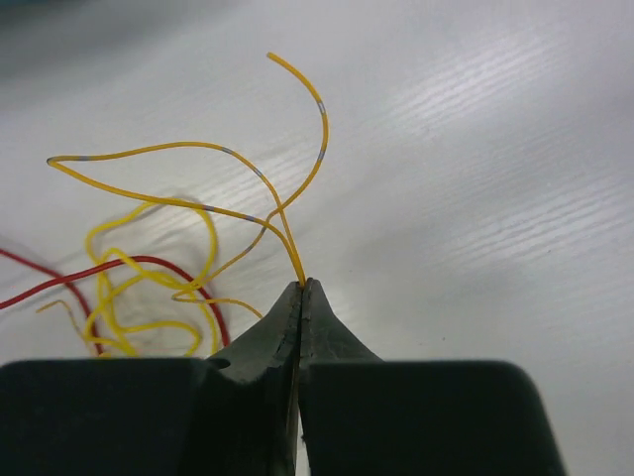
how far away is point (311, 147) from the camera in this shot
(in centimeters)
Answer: About 20.1 centimeters
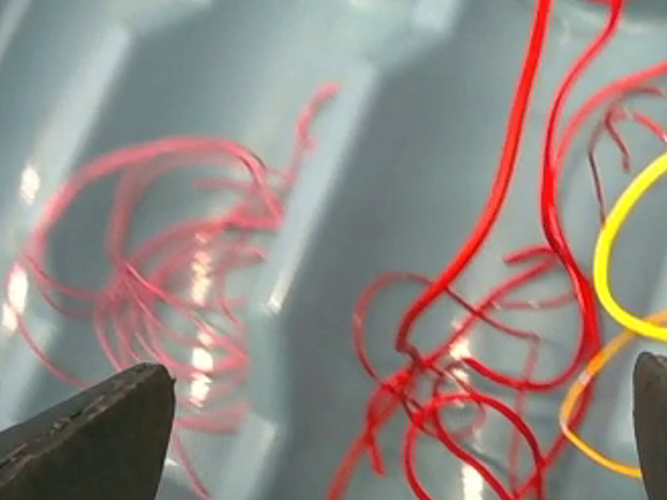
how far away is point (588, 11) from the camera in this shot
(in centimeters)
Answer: About 30.4 centimeters
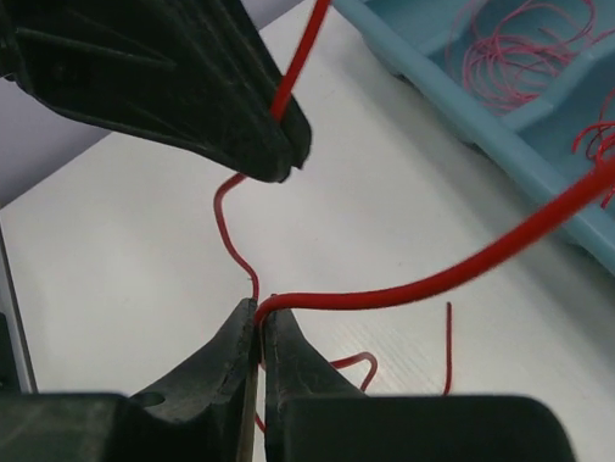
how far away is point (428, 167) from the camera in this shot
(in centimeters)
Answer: About 43.0 centimeters
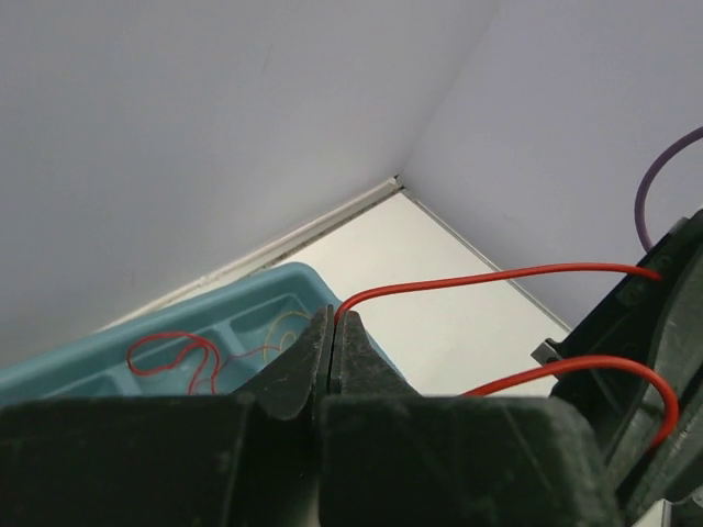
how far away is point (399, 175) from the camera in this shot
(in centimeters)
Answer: About 101.2 centimeters
